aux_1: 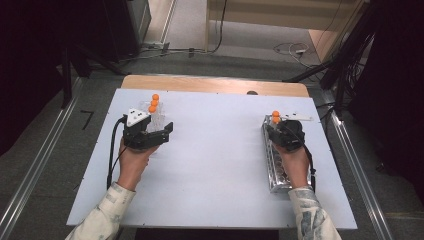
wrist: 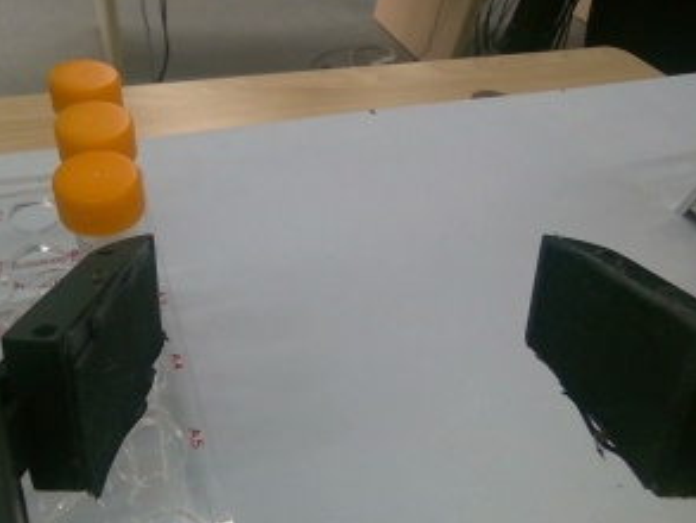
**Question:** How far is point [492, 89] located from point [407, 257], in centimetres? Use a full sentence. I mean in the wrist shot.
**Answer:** Between point [492, 89] and point [407, 257], the distance is 28.7 centimetres.

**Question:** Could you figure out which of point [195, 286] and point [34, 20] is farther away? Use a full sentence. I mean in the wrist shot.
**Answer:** Between point [34, 20] and point [195, 286], the one that lies farther from the camera is point [34, 20].

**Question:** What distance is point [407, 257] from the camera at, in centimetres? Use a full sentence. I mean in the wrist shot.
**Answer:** From the lens, point [407, 257] is about 29.6 centimetres away.

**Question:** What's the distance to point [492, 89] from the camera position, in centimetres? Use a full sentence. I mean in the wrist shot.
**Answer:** The camera is separated from point [492, 89] by 50.8 centimetres.

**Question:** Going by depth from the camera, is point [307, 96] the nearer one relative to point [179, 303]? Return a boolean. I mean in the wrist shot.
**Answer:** False

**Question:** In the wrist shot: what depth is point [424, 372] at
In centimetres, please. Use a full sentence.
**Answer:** Point [424, 372] lies at roughly 24.6 centimetres from the camera.

